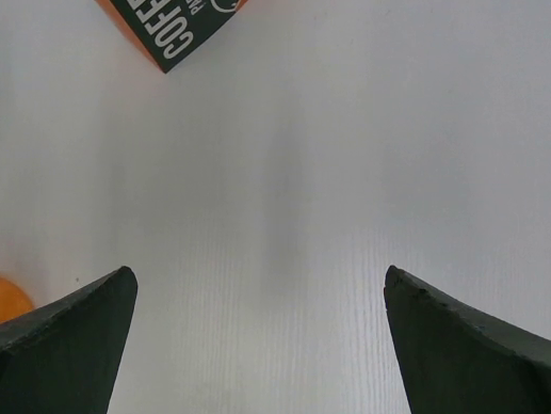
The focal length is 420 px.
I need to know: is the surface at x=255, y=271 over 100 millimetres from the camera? yes
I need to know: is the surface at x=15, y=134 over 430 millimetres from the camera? no
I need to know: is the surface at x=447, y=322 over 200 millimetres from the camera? no
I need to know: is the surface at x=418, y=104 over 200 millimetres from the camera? yes
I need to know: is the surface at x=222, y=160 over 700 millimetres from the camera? no
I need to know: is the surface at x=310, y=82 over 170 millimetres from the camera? yes
